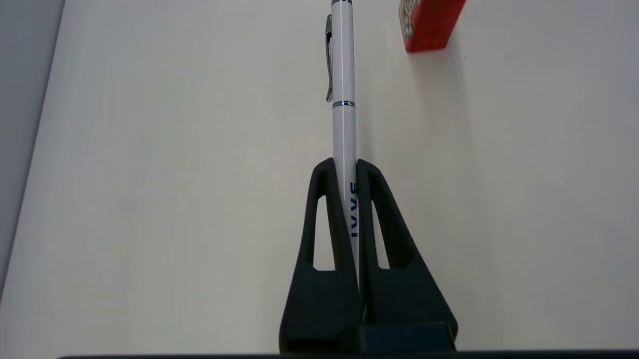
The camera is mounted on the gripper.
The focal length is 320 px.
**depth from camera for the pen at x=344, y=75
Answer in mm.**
119

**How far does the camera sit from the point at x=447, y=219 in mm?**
243

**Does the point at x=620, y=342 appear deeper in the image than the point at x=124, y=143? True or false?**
False.

